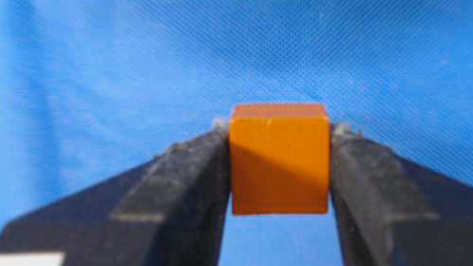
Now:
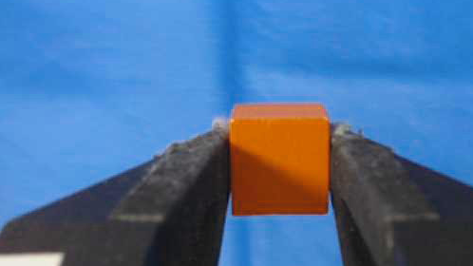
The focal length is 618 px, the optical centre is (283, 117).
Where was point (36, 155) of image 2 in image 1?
out of view
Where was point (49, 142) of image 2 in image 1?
out of view
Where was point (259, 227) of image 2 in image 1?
out of view
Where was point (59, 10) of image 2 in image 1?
out of view
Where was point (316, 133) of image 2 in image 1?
moved
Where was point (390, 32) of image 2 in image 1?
hidden
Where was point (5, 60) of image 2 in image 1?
out of view
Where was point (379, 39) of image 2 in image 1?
hidden
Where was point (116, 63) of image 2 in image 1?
out of view
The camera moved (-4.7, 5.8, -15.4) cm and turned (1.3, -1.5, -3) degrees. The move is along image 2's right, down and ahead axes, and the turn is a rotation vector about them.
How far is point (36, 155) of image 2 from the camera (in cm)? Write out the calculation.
Match in image 1: out of view, so can't triangulate
Depth ≈ 39.1 cm
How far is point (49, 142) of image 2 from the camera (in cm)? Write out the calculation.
Match in image 1: out of view, so can't triangulate
Depth ≈ 39.0 cm
